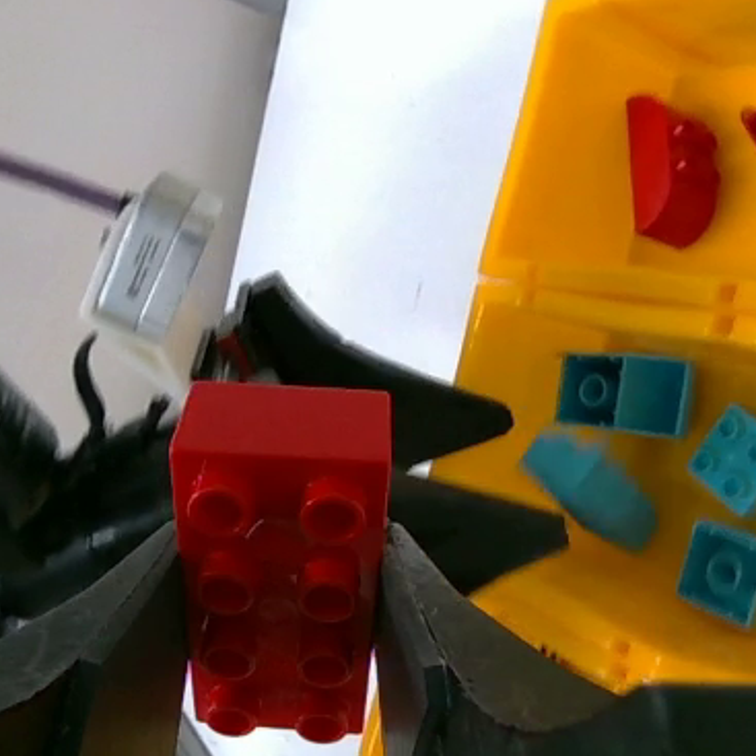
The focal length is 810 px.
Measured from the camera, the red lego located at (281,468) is 11 centimetres away.
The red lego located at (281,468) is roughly 3 centimetres across.
